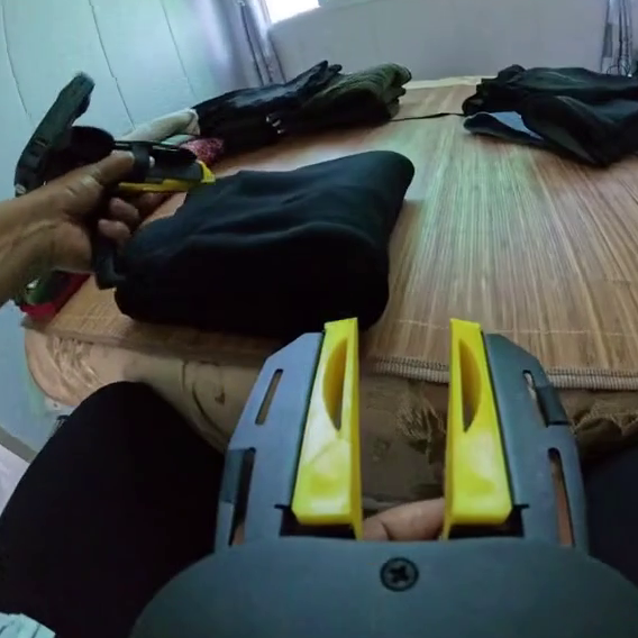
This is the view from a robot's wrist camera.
Give me the depth of the point at (609, 371). Reply in plain English.

From where the picture was taken, the point at (609, 371) is about 161 mm away.

Estimate the distance between the camera and the point at (302, 90). Reply in plain English.

In this image, the depth of the point at (302, 90) is roughly 851 mm.

The point at (395, 299) to the point at (302, 90), how far? Reply in plain English.

The 3D distance between the point at (395, 299) and the point at (302, 90) comes to 900 mm.

Checking: how far is the point at (426, 87) from my camera right now? Reply in plain English.

The point at (426, 87) appears at a camera distance of 1228 mm.

